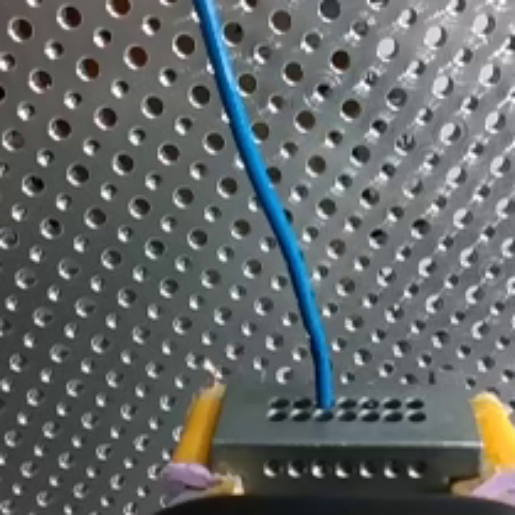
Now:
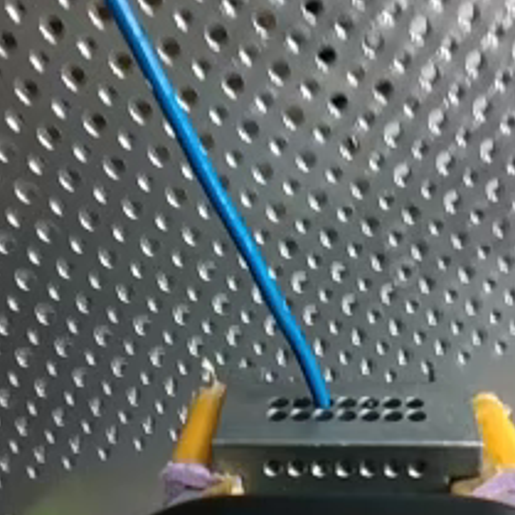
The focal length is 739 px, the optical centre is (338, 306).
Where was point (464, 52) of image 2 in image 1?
[499, 236]
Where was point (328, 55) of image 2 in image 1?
[378, 233]
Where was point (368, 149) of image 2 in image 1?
[408, 313]
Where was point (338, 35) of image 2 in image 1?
[388, 219]
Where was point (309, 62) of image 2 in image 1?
[360, 240]
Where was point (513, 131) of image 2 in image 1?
out of view
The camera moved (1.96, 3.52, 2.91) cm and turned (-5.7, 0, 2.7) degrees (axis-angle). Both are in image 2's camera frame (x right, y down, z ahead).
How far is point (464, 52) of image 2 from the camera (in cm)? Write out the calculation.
Same point in image 1: (499, 236)
Lens distortion: small
With the camera's turn undone = (499, 236) rotated by (5.7, 0, -2.7) degrees = (496, 153)
Shift in y = 153 - 52 = 101 px
Pixels from centre = 153 - 306 = -153 px
Depth = (focal length * move down - pixels from centre * move ahead) / shift = (739 * 3.52 - (-153) * 2.91) / 101 = (2601.28 - (-445.23)) / 101 = 3046.51 / 101 = 30.2 cm
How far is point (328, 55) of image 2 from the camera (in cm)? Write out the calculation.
Same point in image 1: (378, 233)
Lens distortion: small
With the camera's turn undone = (378, 233) rotated by (5.7, 0, -2.7) degrees = (373, 156)
Shift in y = 156 - 55 = 101 px
Pixels from centre = 156 - 306 = -150 px
Depth = (focal length * move down - pixels from centre * move ahead) / shift = (739 * 3.52 - (-150) * 2.91) / 101 = (2601.28 - (-436.5)) / 101 = 3037.78 / 101 = 30.1 cm
